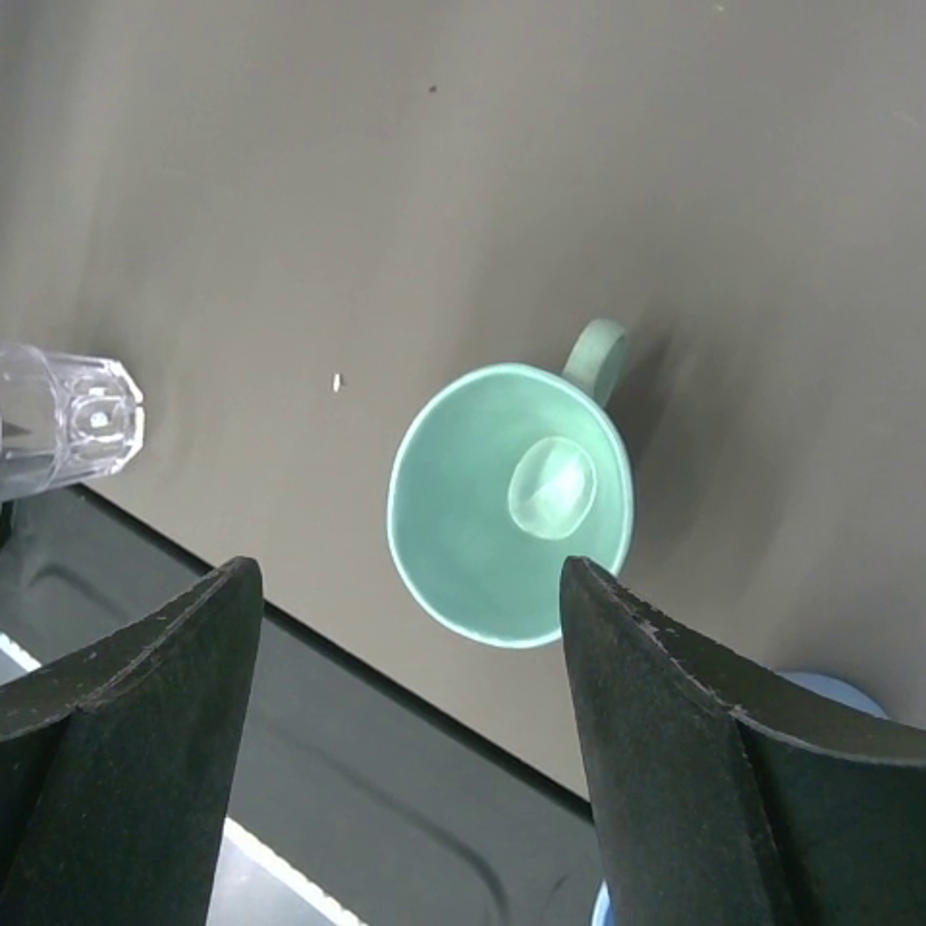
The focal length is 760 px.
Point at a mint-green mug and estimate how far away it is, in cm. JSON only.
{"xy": [512, 481], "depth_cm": 30.8}
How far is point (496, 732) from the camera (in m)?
0.331
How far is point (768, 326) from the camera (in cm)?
26.4
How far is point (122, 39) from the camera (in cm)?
39.4
